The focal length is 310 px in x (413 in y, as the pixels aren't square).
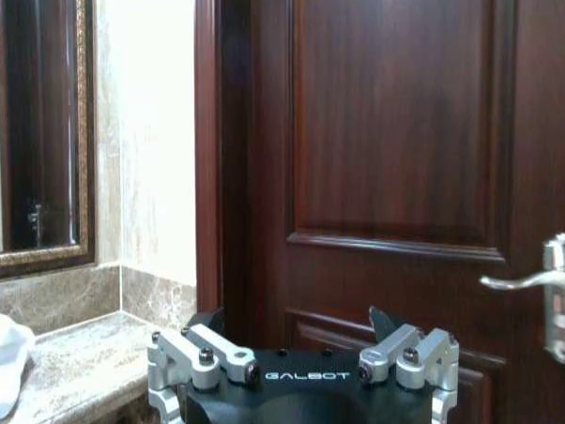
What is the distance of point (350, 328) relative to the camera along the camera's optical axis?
0.659 m

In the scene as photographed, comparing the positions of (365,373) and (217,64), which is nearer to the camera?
(365,373)

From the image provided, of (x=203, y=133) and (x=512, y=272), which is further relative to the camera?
(x=203, y=133)

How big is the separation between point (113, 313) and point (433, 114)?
37.60 inches

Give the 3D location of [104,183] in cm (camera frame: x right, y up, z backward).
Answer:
(-54.9, 6.6, -93.3)

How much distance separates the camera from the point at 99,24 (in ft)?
3.009

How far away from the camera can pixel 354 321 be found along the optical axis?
654mm

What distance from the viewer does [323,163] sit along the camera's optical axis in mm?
687

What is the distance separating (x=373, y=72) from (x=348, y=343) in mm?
430

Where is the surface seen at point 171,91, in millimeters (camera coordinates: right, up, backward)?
(-310, 252, -846)

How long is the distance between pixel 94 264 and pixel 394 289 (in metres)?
0.838

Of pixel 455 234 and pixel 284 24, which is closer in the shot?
pixel 455 234

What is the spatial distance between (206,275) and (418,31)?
0.599 metres

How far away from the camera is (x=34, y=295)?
0.777 metres

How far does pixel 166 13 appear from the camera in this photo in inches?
33.83

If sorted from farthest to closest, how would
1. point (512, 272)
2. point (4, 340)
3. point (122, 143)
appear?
point (122, 143) > point (4, 340) > point (512, 272)

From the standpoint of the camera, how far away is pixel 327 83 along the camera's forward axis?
2.222 feet

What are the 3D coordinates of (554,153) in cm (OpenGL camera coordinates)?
(41.5, 6.7, -46.4)

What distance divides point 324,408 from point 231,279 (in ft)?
2.194

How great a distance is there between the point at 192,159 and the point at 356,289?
47.5cm

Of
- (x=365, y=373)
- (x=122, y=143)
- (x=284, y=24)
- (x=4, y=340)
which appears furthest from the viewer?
(x=122, y=143)

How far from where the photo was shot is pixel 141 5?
929 mm

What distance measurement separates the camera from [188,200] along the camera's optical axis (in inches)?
31.57
